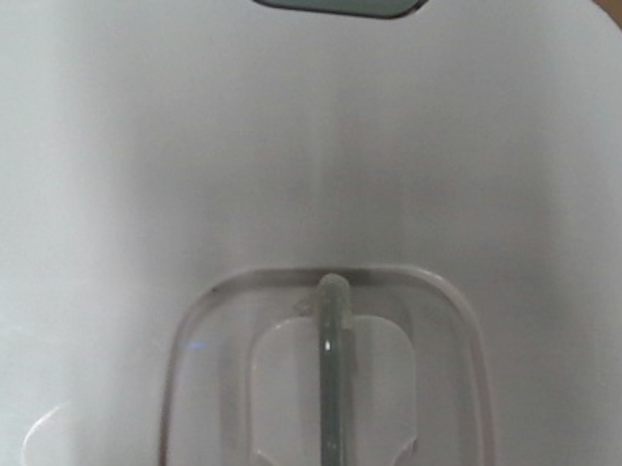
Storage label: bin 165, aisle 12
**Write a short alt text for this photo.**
A close view of a pale grey surface with a rounded raised outline and a narrow grey-green bar standing out in the middle of it.

**What distance separates the spot at (523, 149) from the camera? Use millimetres. Roughly is fine.**
218 millimeters

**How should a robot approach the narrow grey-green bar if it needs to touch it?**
It should approach slowly and touch the bar gently, since it isn't clear whether the bar is fixed to the pale surface.

**Camera distance of the point at (93, 187)? Use millimetres. Roughly is fine.**
203 millimeters

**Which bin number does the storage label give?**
The label gives bin 165.

**Determine whether the spot at (443, 113) is located at a distance greater than 100 millimeters from the camera.**
Yes

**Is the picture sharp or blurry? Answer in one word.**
Blurry

